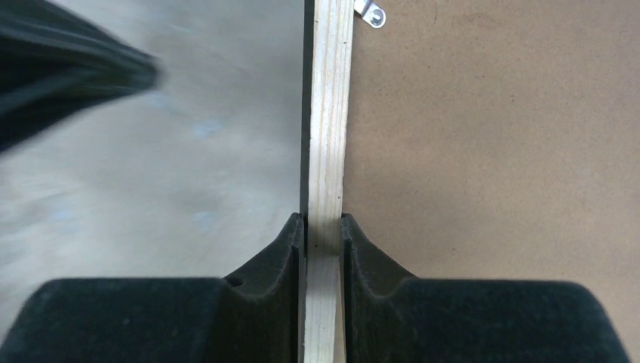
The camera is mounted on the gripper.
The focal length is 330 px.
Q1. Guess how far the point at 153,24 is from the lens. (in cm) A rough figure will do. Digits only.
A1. 21

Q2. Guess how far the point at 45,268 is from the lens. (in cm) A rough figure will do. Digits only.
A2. 26

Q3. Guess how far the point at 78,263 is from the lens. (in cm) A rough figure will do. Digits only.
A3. 26

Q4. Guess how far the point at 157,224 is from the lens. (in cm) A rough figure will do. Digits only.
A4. 25

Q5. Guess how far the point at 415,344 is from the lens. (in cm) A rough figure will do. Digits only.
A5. 3

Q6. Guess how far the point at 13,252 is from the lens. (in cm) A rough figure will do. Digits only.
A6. 26

